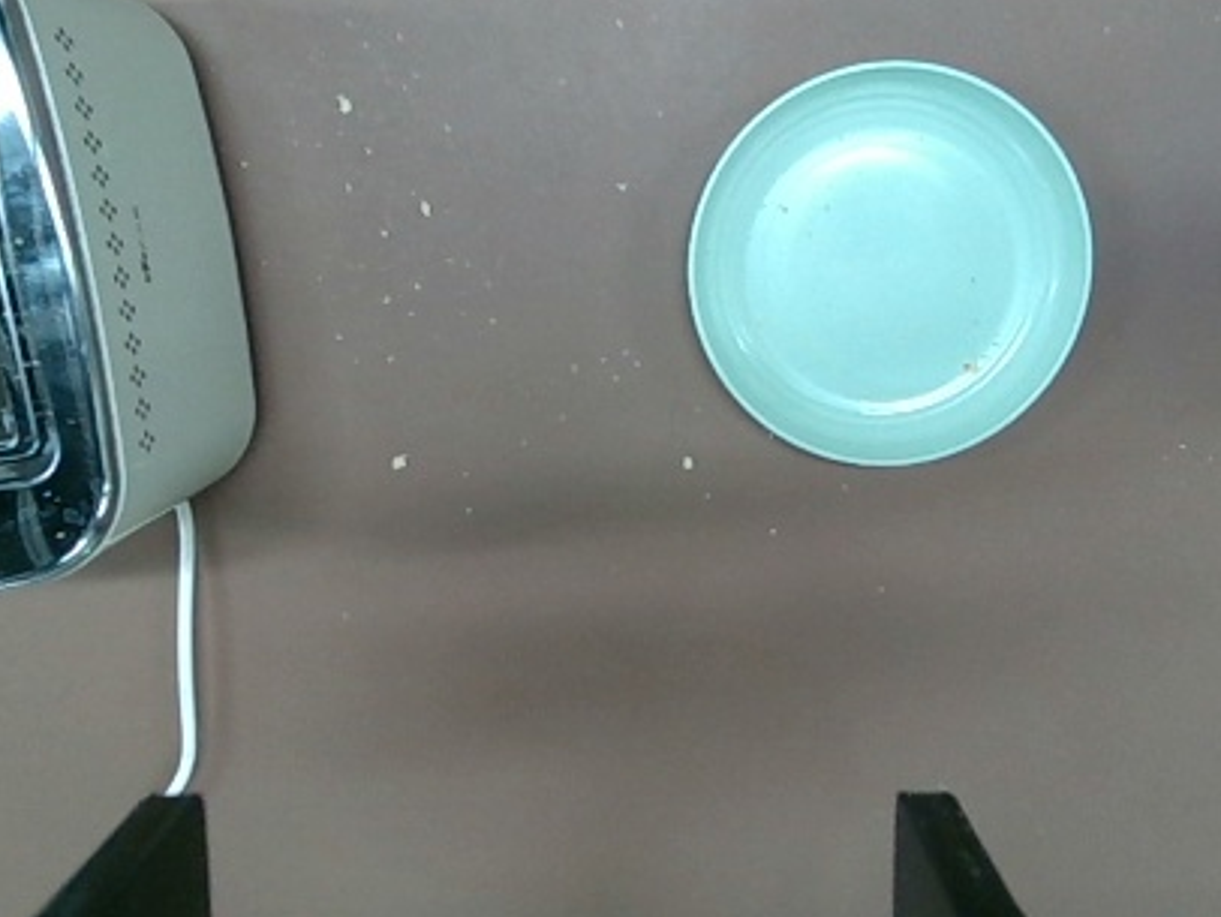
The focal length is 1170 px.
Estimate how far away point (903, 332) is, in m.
0.594
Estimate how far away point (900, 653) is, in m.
0.625
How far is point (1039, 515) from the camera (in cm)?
61.2
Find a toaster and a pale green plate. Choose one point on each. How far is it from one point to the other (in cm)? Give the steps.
Toaster: pixel (142, 245), depth: about 47.7 cm
Pale green plate: pixel (891, 260), depth: about 58.8 cm
Difference in the image plane: about 33.2 cm
Depth difference = 58.8 - 47.7 = 11.1 cm
Distance = sqrt(difference in the image plane^2 + depth difference^2) = sqrt(33.2^2 + 11.1^2) = 35.0 cm
